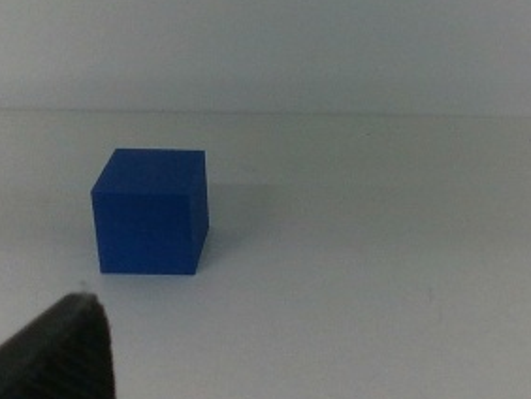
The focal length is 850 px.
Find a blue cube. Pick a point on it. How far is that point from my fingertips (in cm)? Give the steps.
Where the fingertips would meet: pixel (367, 365), depth ≈ 11.9 cm
Blue cube: pixel (153, 211), depth ≈ 43.7 cm
Forward = object depth - fingertip depth = 43.7 - 11.9 = 31.8 cm
Right of the fingertips ≈ -9.1 cm
Down from the fingertips ≈ 0.7 cm
Straight-line distance = √(forward² + right² + down²) = √(31.8² + (-9.1)² + 0.7²) = 33.1 cm
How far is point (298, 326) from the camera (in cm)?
42.1
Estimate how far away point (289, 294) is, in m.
0.445
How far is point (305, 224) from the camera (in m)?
0.510
